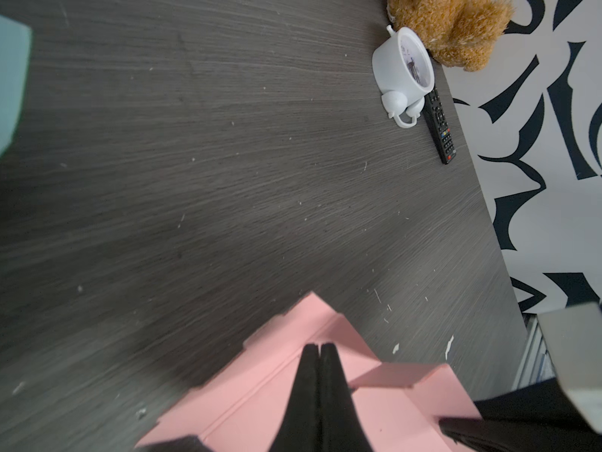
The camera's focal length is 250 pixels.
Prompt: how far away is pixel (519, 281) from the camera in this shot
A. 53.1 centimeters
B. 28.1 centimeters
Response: A

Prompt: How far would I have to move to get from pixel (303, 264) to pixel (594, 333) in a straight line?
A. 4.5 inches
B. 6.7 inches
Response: B

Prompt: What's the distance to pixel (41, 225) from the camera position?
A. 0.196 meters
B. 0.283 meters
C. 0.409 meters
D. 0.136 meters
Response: D

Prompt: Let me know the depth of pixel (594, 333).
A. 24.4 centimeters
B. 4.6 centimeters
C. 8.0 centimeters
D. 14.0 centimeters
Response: C

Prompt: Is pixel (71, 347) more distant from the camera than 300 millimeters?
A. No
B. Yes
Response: A

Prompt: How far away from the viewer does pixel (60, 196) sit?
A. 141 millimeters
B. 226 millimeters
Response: A

